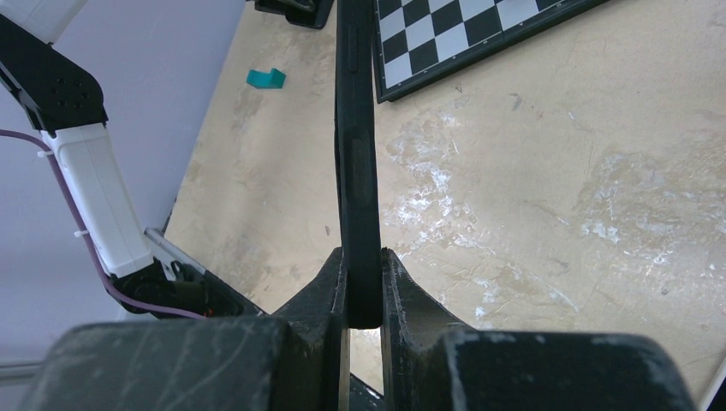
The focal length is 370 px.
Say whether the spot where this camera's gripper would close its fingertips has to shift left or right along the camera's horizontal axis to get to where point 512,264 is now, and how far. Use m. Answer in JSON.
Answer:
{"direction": "right", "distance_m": 0.134}

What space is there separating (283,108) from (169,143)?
33.7cm

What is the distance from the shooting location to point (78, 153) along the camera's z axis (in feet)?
1.406

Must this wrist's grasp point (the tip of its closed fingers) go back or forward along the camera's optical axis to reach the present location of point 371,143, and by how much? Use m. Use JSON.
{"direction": "back", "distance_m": 0.024}

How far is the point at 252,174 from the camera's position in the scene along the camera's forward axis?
2.025 feet

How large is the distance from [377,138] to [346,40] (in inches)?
13.86

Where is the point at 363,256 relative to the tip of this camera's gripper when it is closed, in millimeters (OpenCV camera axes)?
(0, -11, -25)

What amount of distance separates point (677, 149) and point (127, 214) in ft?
1.947

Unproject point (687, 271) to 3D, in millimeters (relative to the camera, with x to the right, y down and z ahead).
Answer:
(233, 44, 269)

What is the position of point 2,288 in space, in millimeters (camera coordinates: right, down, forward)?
(-644, 136, 646)

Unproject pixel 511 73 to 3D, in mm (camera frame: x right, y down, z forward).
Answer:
(147, -143, 384)

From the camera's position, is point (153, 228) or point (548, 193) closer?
point (548, 193)

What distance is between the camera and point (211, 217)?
667 millimetres

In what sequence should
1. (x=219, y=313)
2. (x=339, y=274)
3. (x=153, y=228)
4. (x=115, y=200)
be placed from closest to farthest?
1. (x=339, y=274)
2. (x=115, y=200)
3. (x=219, y=313)
4. (x=153, y=228)

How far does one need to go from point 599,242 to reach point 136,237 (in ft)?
1.762

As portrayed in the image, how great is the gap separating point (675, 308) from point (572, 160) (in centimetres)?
13.9

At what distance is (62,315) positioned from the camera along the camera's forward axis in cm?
72.0

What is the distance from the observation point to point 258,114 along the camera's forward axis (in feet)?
2.119

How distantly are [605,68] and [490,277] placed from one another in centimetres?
21.6

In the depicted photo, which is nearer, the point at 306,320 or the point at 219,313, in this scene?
the point at 306,320

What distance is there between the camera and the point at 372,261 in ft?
0.404

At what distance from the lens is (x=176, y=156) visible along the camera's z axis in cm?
80.1

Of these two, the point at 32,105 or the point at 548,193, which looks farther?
the point at 32,105

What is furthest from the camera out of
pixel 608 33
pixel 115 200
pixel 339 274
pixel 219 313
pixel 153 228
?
pixel 153 228

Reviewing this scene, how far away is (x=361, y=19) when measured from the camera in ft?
0.398

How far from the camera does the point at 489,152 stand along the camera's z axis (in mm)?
380

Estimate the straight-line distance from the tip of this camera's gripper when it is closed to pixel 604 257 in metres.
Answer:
0.247
